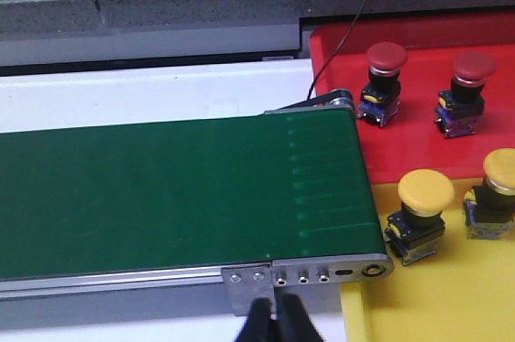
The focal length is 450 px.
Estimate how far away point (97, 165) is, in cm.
36.0
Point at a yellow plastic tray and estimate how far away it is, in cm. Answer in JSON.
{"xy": [458, 338], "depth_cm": 32.6}
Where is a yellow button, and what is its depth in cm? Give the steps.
Position in the image: (426, 189)
Edges: (408, 173), (444, 208)
Size in the image = sqrt((444 - 408)^2 + (208 - 173)^2) = 50 px
True size: about 3.6 cm
Depth = focal length * true size / size in the image = 450 * 3.6 / 50 = 32.4 cm
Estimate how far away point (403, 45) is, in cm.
54.4
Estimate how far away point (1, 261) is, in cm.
30.9
